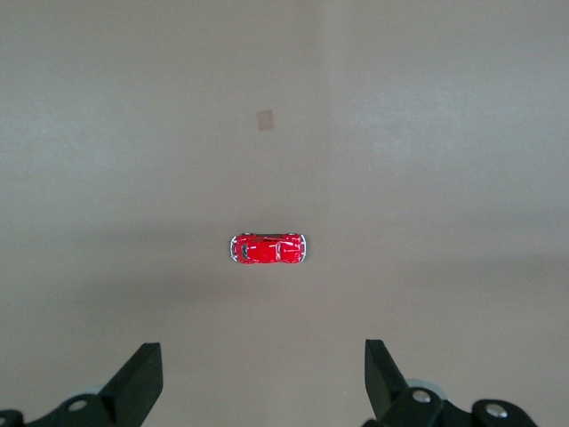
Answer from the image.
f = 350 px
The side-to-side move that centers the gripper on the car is 1.8 in to the left.
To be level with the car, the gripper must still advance 14.2 in.
